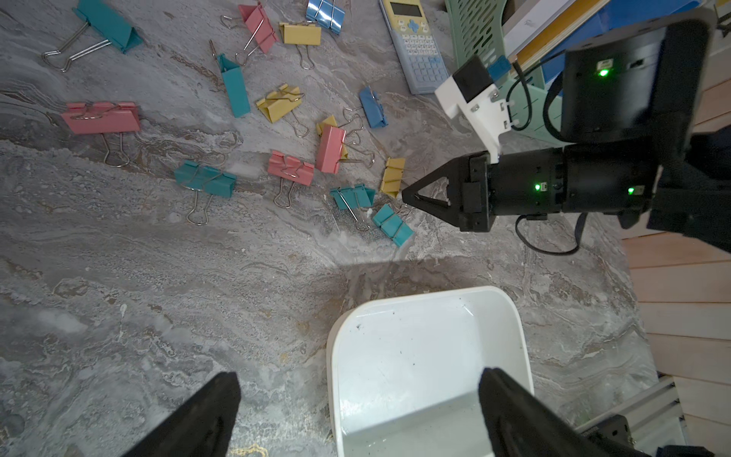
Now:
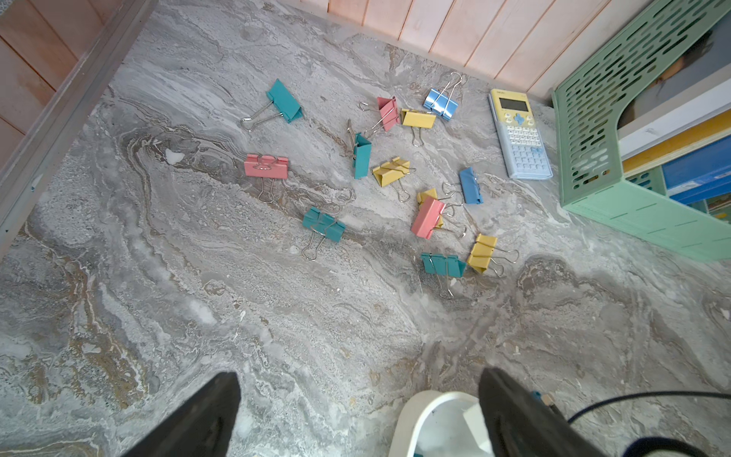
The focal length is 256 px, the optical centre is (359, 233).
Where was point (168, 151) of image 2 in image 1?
out of view
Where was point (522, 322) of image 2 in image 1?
[439, 235]
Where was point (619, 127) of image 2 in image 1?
[503, 23]
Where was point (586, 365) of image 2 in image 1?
[494, 258]
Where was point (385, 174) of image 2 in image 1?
[271, 106]
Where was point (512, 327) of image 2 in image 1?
[430, 242]
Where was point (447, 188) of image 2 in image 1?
[349, 114]
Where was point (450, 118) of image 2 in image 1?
[340, 30]
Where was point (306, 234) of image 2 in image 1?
[187, 196]
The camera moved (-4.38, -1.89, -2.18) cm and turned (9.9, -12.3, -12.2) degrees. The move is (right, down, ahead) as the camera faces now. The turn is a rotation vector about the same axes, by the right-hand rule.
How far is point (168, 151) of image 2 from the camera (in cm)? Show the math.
Same point in image 1: out of view, so can't triangulate
Estimated depth ≈ 31.0 cm
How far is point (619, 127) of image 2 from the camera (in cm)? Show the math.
Same point in image 1: (503, 23)
Lens distortion: small, but non-square pixels can throw off triangulation
Estimated depth ≈ 38.2 cm
